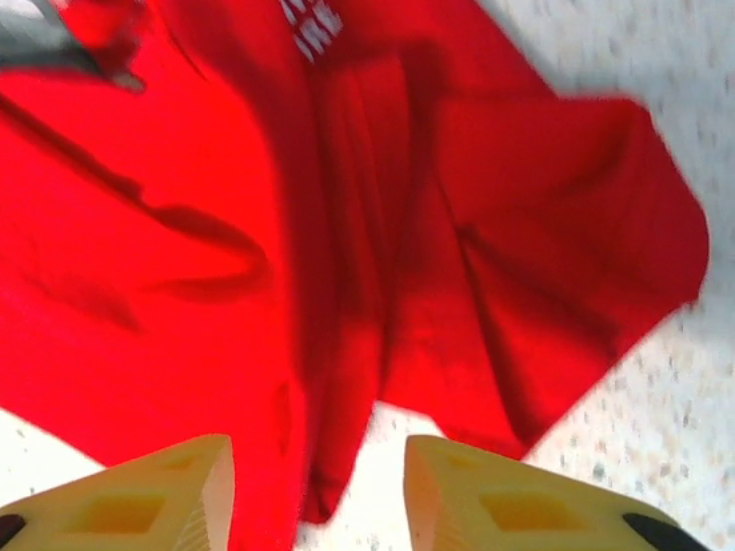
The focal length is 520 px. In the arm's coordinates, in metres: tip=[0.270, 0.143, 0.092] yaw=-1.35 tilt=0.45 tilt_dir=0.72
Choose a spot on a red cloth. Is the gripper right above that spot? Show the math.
Red cloth: at (344, 208)
Spot straight below the gripper: (366, 368)
Offset right in the image ≈ -0.005 m
Offset up in the image ≈ 0.047 m
Image right, in the arm's axes = (cos(yaw), sin(yaw)) = (cos(-1.35), sin(-1.35)) = (0.219, -0.976)
Image up, in the arm's axes = (-sin(yaw), cos(yaw)) = (0.976, 0.219)
Move = offset right × image right + offset up × image up = -0.005 × (0.219, -0.976) + 0.047 × (0.976, 0.219) = (0.045, 0.015) m
Target = tip + move = (0.270, 0.143) + (0.045, 0.015) = (0.315, 0.158) m
Distance to move = √(0.045² + 0.015²) = 0.047 m
Lined up (within 0.02 m)? 0.047 ≥ 0.02, so no
